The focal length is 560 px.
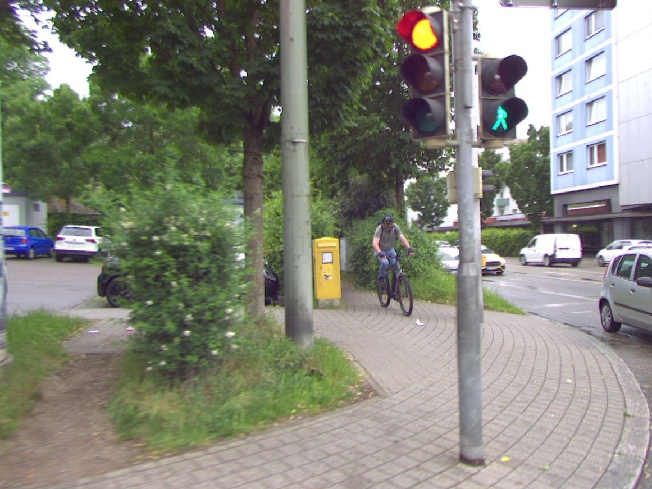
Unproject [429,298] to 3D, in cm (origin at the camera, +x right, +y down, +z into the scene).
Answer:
(246, 125, 1311)

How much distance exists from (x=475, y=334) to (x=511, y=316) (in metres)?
3.19

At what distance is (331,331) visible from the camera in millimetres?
8284

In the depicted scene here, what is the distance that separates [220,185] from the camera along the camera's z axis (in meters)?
4.86

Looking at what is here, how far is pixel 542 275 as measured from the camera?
2354 cm

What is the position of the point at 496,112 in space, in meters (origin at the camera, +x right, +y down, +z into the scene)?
(1.13, -0.85, 3.66)

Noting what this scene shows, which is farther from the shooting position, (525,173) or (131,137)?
(525,173)

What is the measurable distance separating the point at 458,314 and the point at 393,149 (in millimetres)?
5744

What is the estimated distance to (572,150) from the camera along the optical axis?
38.3m

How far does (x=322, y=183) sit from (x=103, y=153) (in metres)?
15.1

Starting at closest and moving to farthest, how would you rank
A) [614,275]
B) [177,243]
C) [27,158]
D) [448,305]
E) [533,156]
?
[177,243]
[614,275]
[448,305]
[27,158]
[533,156]

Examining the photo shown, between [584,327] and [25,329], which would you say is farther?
[584,327]

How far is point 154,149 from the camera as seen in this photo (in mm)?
28071

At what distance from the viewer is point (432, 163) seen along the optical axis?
52.3 feet

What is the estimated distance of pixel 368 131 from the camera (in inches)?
578

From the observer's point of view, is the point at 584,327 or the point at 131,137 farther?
the point at 131,137

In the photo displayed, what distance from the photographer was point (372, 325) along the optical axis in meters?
9.01

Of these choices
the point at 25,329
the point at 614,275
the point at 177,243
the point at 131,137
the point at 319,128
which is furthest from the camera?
the point at 131,137

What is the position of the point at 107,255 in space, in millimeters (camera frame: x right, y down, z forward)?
(-1671, 84, 4344)

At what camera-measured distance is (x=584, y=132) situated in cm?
3664

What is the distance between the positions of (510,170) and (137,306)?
43.4m

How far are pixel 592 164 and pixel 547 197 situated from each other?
23.1 ft

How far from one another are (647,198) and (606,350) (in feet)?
89.2
